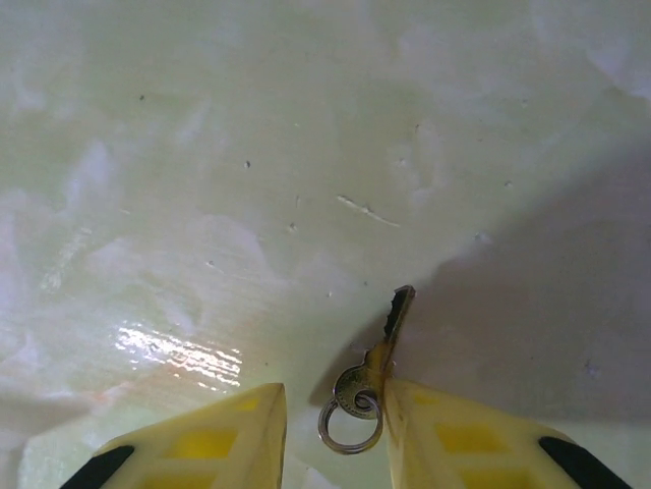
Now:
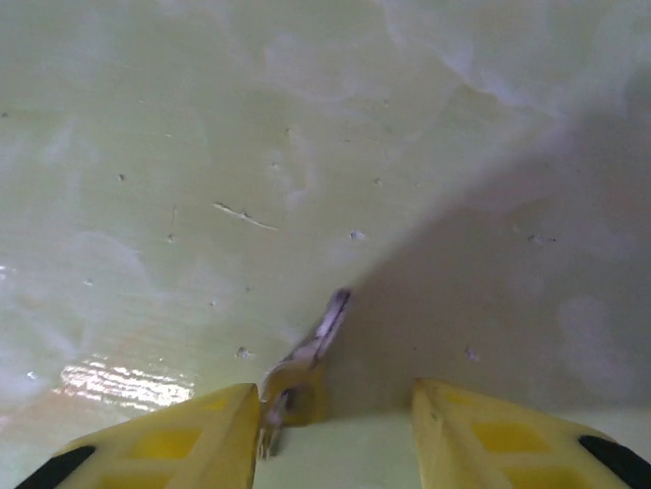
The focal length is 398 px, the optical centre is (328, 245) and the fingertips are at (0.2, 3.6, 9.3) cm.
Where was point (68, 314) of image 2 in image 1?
[189, 293]
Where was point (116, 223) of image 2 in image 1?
[240, 209]
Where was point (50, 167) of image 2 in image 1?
[181, 150]
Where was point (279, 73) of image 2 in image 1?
[413, 66]
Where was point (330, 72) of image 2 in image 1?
[466, 68]
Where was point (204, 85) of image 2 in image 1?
[336, 75]
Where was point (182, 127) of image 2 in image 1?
[311, 117]
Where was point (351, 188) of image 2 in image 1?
[479, 189]
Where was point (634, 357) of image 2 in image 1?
out of view
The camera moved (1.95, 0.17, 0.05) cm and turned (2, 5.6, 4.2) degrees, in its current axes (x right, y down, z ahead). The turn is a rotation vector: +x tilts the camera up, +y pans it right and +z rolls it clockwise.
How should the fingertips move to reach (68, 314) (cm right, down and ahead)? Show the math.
In image 1: (189, 293)
Lens distortion: small
Without the rotation = (189, 293) rotated by (-2, -5.6, -4.2) degrees = (147, 321)
Disparity in x = 147 - 68 = 79 px
Pixels from centre = 147 - 328 = -181 px
Depth = (focal length * move right - pixels from centre * move ahead) / disparity = (398 * 1.95 - (-181) * 0.05) / 79 = (776.1 - (-9.05)) / 79 = 785.15 / 79 = 9.9 cm
Right of the camera = (x - centre x) * depth / focal length = (68 - 328) * 9.9 / 398 = -6.5 cm
Down from the camera = (y - centre y) * depth / focal length = (314 - 245) * 9.9 / 398 = 1.7 cm
Offset = (right, down, depth) - fingertips = (-6.5, 1.7, 9.9) - (0.2, 3.6, 9.3) = (-6.7, -1.9, 0.6) cm
Would closing now pinch that exact spot? no
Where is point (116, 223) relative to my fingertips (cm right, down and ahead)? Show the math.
In image 1: (240, 209)
Lens distortion: small
Without the rotation = (240, 209) rotated by (-2, -5.6, -4.2) degrees = (196, 230)
Disparity in x = 196 - 116 = 80 px
Pixels from centre = 196 - 328 = -132 px
Depth = (focal length * move right - pixels from centre * move ahead) / disparity = (398 * 1.95 - (-132) * 0.05) / 80 = (776.1 - (-6.6)) / 80 = 782.7 / 80 = 9.8 cm
Right of the camera = (x - centre x) * depth / focal length = (116 - 328) * 9.8 / 398 = -5.2 cm
Down from the camera = (y - centre y) * depth / focal length = (223 - 245) * 9.8 / 398 = -0.5 cm
Offset = (right, down, depth) - fingertips = (-5.2, -0.5, 9.8) - (0.2, 3.6, 9.3) = (-5.4, -4.1, 0.5) cm
Would closing now pinch that exact spot? no
